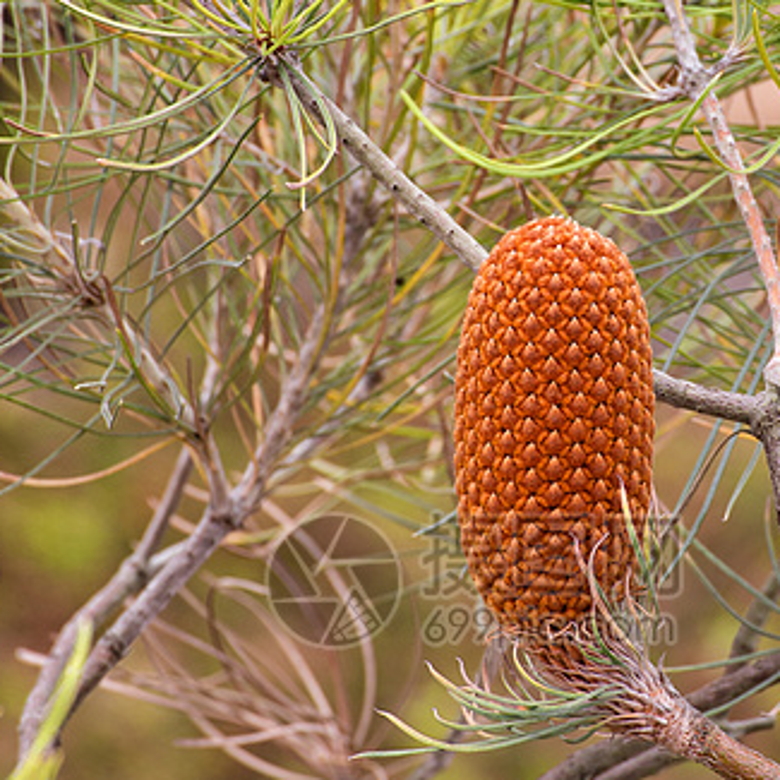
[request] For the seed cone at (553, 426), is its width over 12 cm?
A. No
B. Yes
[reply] A. No
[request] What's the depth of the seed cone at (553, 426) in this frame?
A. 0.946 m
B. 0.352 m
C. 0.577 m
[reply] C. 0.577 m
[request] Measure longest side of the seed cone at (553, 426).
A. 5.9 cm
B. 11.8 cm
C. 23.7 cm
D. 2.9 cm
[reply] B. 11.8 cm
